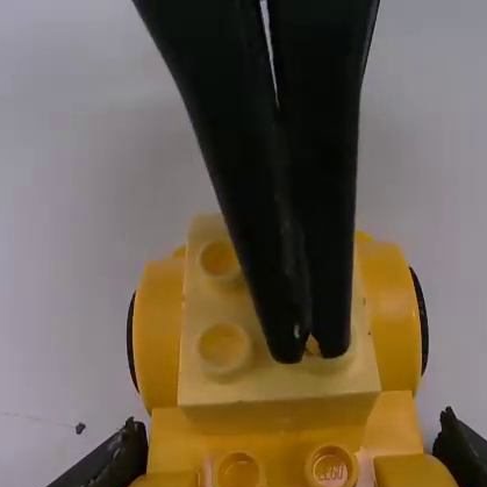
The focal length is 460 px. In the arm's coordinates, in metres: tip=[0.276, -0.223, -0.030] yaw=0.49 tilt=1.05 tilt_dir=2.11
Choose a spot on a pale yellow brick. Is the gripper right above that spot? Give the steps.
Pale yellow brick: pixel (217, 385)
Going straight down, the gripper lands at: (286, 448)
Error right in the image ~ -0.008 m
Error up in the image ~ 0.003 m
Image right, in the arm's axes = (cos(yaw), sin(yaw)) = (cos(0.49), sin(0.49)) = (0.882, 0.471)
Image up, in the arm's axes = (-sin(yaw), cos(yaw)) = (-0.471, 0.882)
Move = error right * image right + error up * image up = -0.008 * (0.882, 0.471) + 0.003 * (-0.471, 0.882) = (-0.008, -0.001) m
Target = tip + move = (0.276, -0.223) + (-0.008, -0.001) = (0.268, -0.224) m
Length of the move = sqrt((-0.008)**2 + (-0.001)**2) = 0.008 m
Lined up (within 0.02 m)? 0.008 < 0.02, so yes
